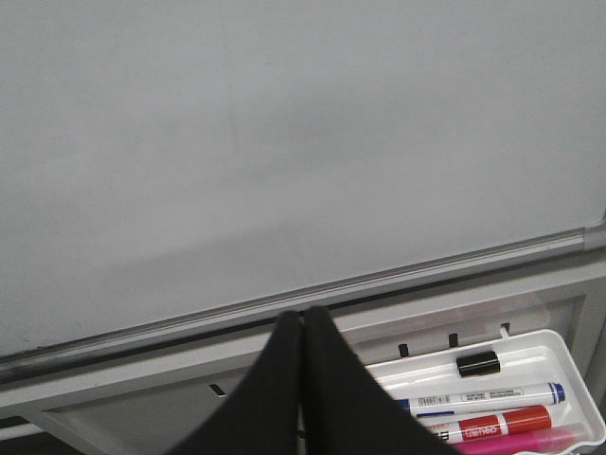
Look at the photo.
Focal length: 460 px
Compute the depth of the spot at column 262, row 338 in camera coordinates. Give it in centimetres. 34.0 centimetres.
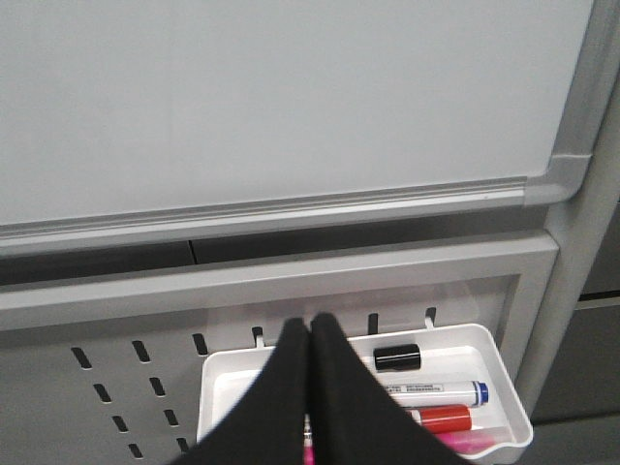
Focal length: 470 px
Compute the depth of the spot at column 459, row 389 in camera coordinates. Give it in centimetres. 31.1 centimetres.
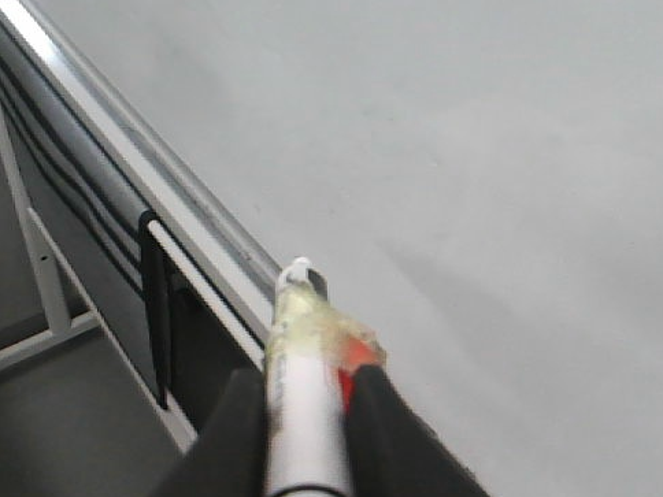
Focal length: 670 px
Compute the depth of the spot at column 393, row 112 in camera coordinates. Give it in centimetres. 24.8 centimetres.
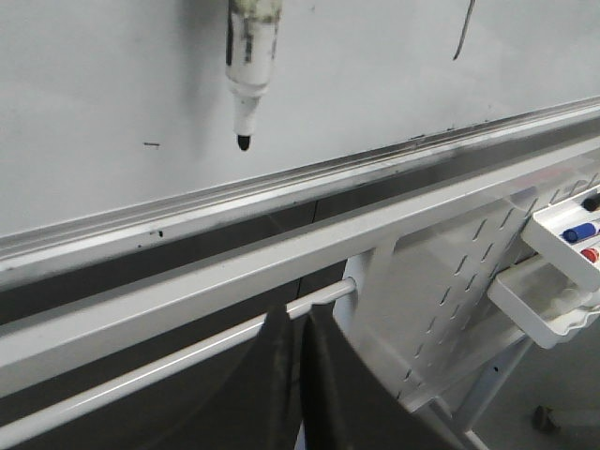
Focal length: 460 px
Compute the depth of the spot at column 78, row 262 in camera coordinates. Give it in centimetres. 17.0 centimetres.
